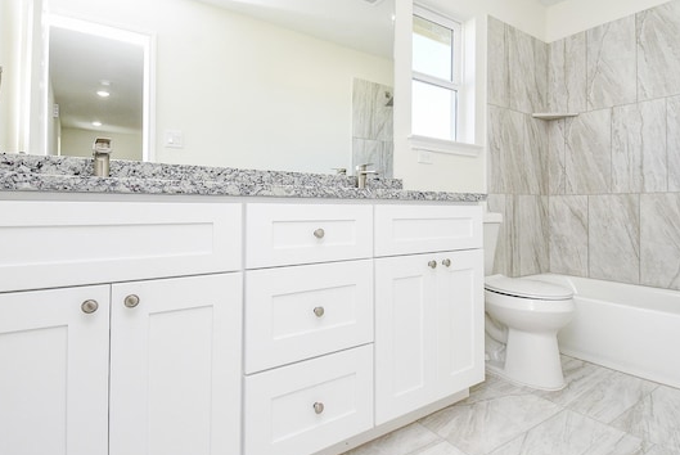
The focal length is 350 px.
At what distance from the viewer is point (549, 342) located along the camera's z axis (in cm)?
170

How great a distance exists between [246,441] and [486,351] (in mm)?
1533

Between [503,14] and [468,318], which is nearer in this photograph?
[468,318]

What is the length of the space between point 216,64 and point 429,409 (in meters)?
1.65

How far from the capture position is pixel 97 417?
0.75 m

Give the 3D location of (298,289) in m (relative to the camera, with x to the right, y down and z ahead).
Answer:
(-0.12, 0.18, 1.01)

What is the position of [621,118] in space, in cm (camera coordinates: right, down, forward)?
(191, -74, 234)

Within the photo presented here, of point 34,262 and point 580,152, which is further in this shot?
point 580,152

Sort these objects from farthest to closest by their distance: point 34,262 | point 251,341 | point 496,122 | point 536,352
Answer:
point 496,122, point 536,352, point 251,341, point 34,262

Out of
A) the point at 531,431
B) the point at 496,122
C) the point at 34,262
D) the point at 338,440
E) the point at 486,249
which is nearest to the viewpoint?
the point at 34,262

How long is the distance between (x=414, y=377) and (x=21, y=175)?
4.12 ft

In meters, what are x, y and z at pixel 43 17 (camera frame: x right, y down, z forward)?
(-0.98, -0.69, 1.10)

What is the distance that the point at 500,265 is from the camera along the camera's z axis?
7.92ft

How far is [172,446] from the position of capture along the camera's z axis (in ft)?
2.75

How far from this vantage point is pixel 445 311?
136 cm

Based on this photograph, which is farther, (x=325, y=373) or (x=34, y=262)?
(x=325, y=373)

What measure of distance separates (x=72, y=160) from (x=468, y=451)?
164 centimetres

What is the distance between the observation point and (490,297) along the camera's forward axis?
181 centimetres

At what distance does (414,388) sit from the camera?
1274mm

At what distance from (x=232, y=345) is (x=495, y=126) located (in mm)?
2217

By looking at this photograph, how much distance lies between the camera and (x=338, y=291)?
109 centimetres

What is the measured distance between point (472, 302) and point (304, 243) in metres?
0.83

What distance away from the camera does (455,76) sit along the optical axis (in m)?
2.29
